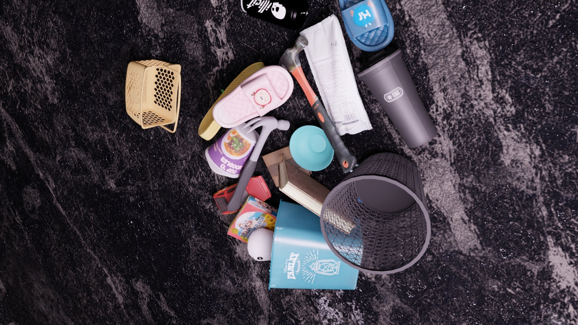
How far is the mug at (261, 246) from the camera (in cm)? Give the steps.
Opposite edges: (260, 228), (260, 261)
Actual size across the line of sight: about 9.5 cm
Size in the image = 261 - 228 = 33 px
Focal length: about 410 px
Depth = focal length * actual size / size in the image = 410 * 9.5 / 33 = 118.0 cm
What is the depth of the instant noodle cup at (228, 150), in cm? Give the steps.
Opposite edges: (244, 123), (218, 174)
Actual size across the line of sight: about 15.9 cm
Size in the image = sqrt((244 - 218)^2 + (174 - 123)^2) = 57 px
Depth = focal length * actual size / size in the image = 410 * 15.9 / 57 = 114.4 cm
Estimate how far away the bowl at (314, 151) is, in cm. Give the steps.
Opposite edges: (311, 125), (311, 171)
Actual size across the line of sight: about 11.9 cm
Size in the image = 171 - 125 = 46 px
Depth = focal length * actual size / size in the image = 410 * 11.9 / 46 = 106.1 cm
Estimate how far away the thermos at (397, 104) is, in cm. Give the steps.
Opposite edges: (375, 53), (417, 147)
Actual size across the line of sight: about 22.7 cm
Size in the image = sqrt((417 - 375)^2 + (147 - 53)^2) = 103 px
Depth = focal length * actual size / size in the image = 410 * 22.7 / 103 = 90.4 cm
